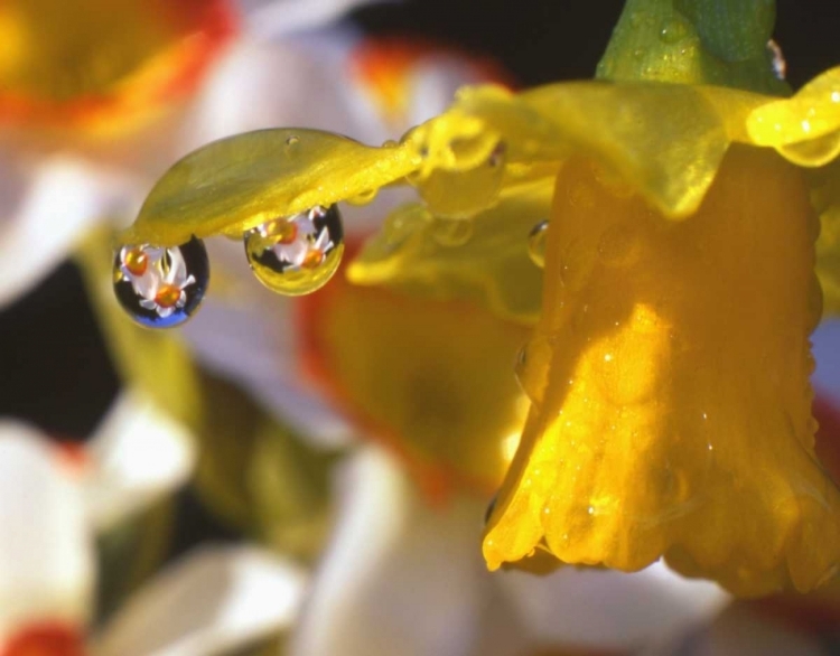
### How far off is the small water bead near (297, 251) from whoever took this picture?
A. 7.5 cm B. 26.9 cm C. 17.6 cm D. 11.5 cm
D

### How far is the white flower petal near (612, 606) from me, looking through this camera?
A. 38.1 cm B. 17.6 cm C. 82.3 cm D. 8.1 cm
B

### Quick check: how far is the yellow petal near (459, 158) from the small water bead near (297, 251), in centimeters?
1.5 cm.

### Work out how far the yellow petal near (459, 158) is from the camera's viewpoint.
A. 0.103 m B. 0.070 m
A

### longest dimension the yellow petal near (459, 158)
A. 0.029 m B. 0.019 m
A

